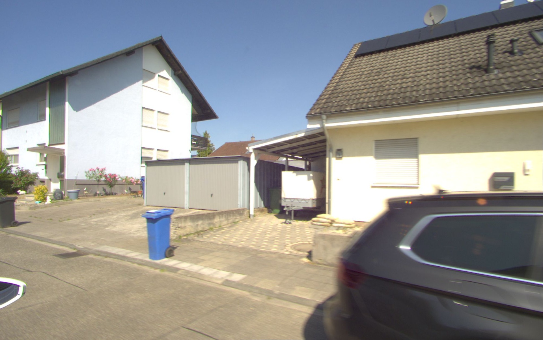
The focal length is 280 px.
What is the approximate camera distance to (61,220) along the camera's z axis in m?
10.2

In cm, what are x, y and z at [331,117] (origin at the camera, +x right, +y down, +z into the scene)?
(171, -159, 799)

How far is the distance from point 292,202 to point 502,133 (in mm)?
5910

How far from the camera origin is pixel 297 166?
52.3 ft

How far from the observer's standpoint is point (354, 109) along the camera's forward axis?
754 centimetres

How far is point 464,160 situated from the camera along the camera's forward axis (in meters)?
6.81

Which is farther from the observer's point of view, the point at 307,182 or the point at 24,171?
the point at 24,171

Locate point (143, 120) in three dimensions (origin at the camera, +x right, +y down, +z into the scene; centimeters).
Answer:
(-929, -379, 2008)

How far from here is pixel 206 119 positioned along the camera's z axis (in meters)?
26.2

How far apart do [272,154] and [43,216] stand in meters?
9.58

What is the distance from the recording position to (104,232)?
26.8ft

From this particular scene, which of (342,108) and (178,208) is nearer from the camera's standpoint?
(342,108)

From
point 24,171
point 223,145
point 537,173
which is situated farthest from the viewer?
point 223,145

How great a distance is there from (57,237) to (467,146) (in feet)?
35.5

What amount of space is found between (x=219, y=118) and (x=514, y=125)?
2213 centimetres

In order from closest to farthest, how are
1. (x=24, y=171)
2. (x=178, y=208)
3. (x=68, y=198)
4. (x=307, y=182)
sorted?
(x=307, y=182)
(x=178, y=208)
(x=68, y=198)
(x=24, y=171)

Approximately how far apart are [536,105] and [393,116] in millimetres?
2733

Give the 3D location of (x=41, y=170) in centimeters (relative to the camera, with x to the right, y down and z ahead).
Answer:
(-1529, -31, 1848)

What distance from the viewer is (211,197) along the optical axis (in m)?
11.1

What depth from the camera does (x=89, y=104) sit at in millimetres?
16815

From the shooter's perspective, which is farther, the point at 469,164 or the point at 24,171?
the point at 24,171

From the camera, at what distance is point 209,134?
206ft

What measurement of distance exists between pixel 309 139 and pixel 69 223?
352 inches
